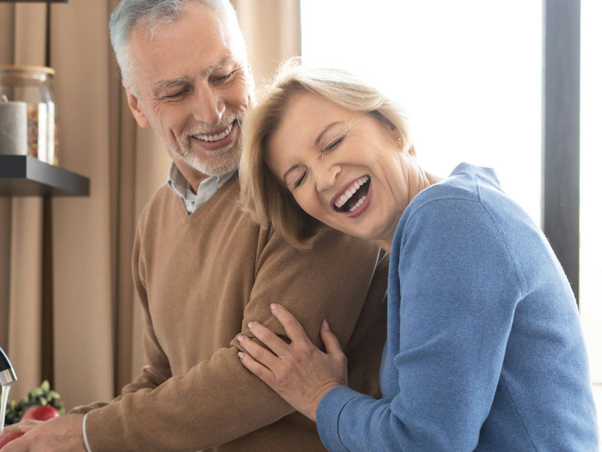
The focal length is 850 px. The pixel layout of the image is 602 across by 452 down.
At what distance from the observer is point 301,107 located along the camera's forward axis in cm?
124

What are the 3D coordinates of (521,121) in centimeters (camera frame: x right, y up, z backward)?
(62, 30, -249)

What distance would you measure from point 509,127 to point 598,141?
0.26 metres

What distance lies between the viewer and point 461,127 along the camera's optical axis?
7.95ft

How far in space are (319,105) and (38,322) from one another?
129cm

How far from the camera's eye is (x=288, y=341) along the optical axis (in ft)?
4.07

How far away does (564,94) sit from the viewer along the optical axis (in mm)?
2429

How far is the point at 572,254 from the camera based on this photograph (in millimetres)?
2427

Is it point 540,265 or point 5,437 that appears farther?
point 5,437

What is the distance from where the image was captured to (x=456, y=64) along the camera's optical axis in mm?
2432

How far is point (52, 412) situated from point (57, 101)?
901 millimetres

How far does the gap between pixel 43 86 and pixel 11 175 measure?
0.38 m

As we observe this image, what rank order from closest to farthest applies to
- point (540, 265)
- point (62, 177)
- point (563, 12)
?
1. point (540, 265)
2. point (62, 177)
3. point (563, 12)

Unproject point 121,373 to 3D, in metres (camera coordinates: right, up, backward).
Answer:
(-0.49, -0.41, -2.29)

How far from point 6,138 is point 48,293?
0.59 metres

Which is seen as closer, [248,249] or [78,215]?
[248,249]

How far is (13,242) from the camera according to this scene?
219 centimetres

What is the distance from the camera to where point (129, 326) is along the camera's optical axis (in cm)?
229

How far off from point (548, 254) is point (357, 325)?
1.36 feet

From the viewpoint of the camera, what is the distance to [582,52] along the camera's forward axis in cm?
250

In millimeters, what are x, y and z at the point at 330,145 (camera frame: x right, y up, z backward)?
(42, 115, -1220)

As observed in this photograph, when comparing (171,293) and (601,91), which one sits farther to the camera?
(601,91)

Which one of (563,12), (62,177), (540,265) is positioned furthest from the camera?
(563,12)
